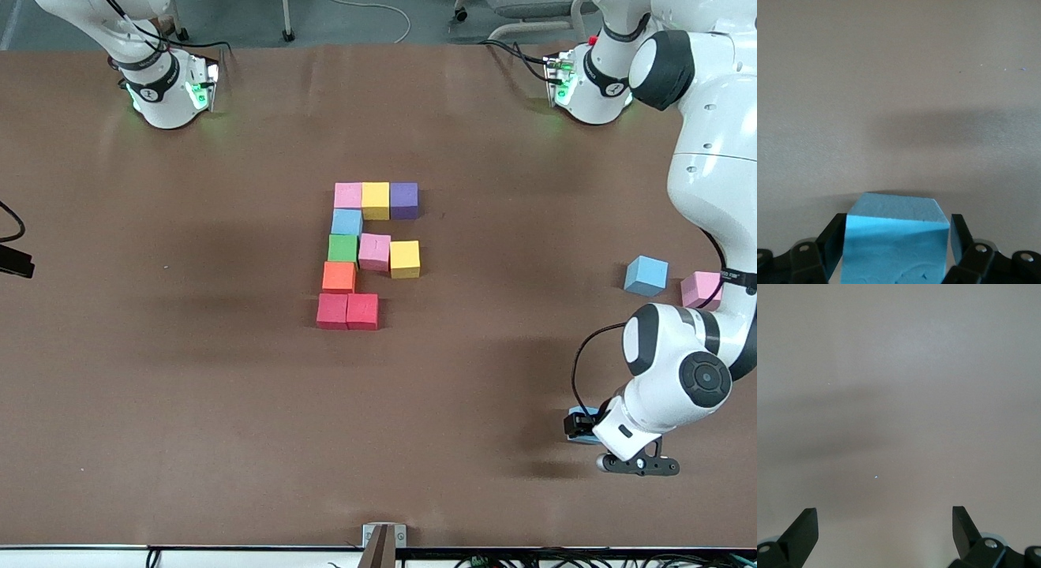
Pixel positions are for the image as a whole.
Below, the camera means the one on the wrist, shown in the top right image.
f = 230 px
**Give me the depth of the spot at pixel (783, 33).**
Roughly 190 millimeters

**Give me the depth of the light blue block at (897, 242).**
Roughly 130 millimeters

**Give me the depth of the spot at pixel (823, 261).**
Roughly 115 millimeters

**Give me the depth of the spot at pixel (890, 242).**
Roughly 130 millimeters

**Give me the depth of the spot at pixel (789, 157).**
Roughly 189 millimeters

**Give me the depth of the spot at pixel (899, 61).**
Roughly 189 millimeters

